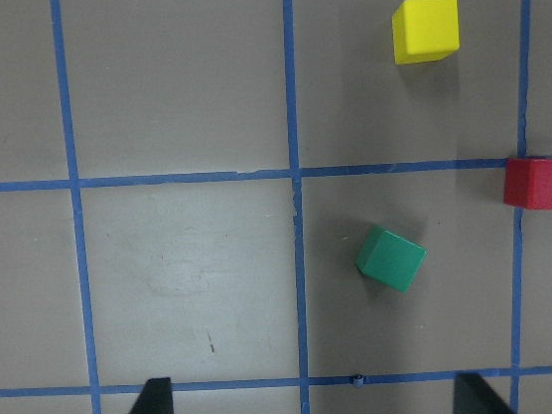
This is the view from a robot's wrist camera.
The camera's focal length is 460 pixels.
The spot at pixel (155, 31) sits 483 millimetres from the camera.
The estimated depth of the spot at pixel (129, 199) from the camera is 504 millimetres.
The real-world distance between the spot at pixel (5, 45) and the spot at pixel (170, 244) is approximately 272 millimetres.
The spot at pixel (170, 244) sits 510 millimetres from the camera.
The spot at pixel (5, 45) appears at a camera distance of 485 millimetres.
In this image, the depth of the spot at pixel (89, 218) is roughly 507 millimetres.
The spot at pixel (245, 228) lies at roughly 507 millimetres from the camera.
